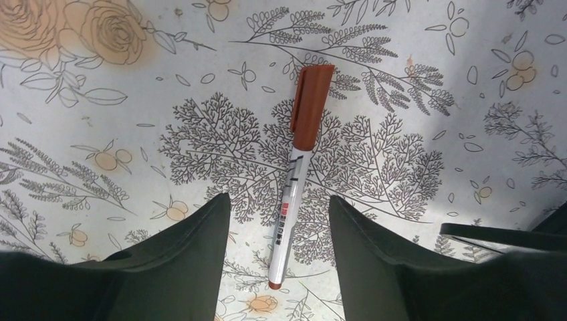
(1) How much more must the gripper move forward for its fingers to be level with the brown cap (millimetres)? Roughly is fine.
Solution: 23 millimeters.
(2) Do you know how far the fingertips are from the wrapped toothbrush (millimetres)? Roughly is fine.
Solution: I can't spot any wrapped toothbrush.
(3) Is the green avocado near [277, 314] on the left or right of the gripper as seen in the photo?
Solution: This photo doesn't show any green avocado.
